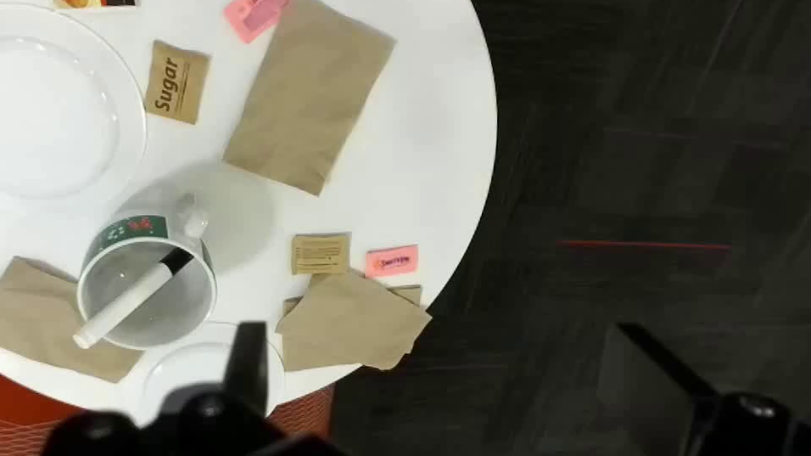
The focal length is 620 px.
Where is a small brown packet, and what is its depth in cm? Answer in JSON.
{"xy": [320, 254], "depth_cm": 67.7}
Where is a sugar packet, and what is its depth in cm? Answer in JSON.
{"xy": [176, 84], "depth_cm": 54.9}
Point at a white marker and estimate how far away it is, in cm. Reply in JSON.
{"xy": [129, 303], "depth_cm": 57.0}
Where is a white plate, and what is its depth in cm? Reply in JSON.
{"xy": [26, 117], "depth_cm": 53.7}
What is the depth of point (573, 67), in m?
1.395
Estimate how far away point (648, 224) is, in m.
1.697
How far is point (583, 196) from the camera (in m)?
1.596
